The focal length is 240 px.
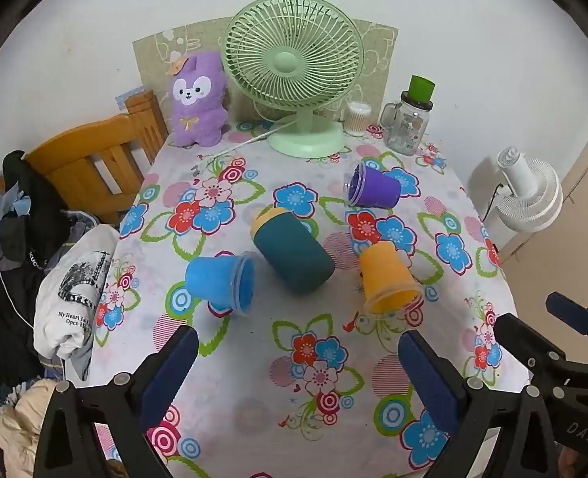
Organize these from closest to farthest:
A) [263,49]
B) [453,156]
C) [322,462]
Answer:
[322,462] → [263,49] → [453,156]

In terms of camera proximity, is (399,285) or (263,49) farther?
(263,49)

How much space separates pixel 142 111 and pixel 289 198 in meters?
0.434

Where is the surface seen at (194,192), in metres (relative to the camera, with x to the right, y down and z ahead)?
(-0.183, -0.089, 0.421)

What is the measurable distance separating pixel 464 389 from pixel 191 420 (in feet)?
0.960

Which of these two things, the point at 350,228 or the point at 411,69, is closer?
the point at 350,228

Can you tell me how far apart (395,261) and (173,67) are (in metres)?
0.586

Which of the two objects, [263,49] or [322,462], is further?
[263,49]

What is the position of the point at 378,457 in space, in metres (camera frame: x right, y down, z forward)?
(0.101, 0.257, 0.189)

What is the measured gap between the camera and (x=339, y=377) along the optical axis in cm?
25.3

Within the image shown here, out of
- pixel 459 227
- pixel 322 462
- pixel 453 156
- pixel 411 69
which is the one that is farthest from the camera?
pixel 453 156

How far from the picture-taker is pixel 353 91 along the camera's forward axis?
1.682 ft

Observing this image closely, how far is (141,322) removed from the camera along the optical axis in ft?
0.924

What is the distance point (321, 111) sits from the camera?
563 mm

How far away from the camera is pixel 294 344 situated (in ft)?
0.907

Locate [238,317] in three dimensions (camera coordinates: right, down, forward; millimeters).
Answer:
(-71, 100, 294)

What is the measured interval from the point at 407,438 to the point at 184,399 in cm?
28.3

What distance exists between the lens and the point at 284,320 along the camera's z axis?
294 millimetres

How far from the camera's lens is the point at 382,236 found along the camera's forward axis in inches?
14.59

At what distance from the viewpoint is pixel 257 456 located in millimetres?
193

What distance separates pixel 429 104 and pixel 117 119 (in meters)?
0.733

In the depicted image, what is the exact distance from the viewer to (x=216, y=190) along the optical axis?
0.424 metres

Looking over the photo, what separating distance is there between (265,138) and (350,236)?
313 millimetres
